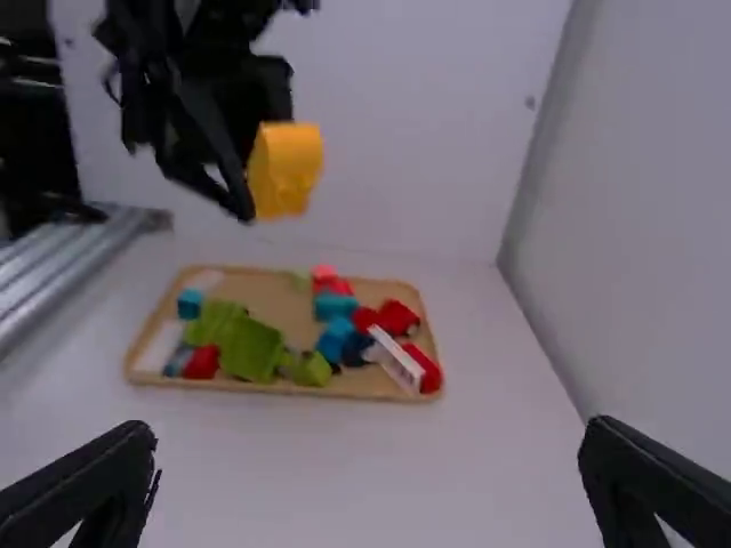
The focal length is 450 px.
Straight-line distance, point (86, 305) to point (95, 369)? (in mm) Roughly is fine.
141 millimeters
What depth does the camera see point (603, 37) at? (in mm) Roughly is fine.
642 millimeters
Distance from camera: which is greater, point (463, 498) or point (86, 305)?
Point (86, 305)
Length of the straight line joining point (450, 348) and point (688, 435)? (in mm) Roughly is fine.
288 millimeters
